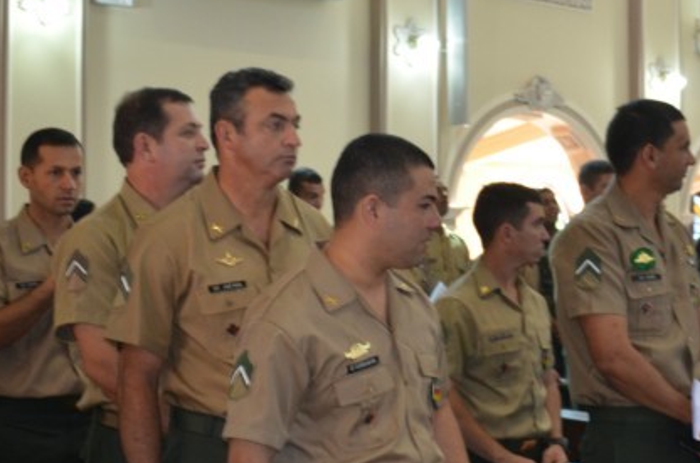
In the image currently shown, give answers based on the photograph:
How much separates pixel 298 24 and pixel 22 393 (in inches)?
228

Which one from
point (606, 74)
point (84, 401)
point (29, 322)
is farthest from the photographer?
point (606, 74)

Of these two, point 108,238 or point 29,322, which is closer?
point 108,238

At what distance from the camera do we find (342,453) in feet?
7.03

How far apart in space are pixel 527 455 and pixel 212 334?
1273 mm

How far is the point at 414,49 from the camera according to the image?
9.35m

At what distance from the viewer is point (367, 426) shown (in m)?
2.16

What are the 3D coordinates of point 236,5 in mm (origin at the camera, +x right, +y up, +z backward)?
(-771, 1560, -8739)

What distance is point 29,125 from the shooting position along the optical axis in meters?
7.86

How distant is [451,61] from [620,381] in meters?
6.74

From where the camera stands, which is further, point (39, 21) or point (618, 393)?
point (39, 21)

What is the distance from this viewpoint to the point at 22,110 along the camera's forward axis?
25.7ft

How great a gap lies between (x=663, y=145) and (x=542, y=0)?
291 inches

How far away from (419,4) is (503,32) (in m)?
0.96

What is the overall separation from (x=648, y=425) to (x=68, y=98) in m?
5.73

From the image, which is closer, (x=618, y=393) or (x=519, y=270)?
(x=618, y=393)

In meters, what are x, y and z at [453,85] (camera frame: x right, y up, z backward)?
(0.80, 1.12, -9.45)

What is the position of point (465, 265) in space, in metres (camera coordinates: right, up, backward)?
(0.59, -0.17, -6.27)

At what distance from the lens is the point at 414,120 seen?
30.6 feet

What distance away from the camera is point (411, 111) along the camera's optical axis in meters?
9.30

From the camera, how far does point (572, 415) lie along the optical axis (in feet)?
15.6

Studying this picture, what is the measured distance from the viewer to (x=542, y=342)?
11.7 feet

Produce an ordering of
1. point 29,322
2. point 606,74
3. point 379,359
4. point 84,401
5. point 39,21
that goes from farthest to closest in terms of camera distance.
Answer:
point 606,74, point 39,21, point 29,322, point 84,401, point 379,359
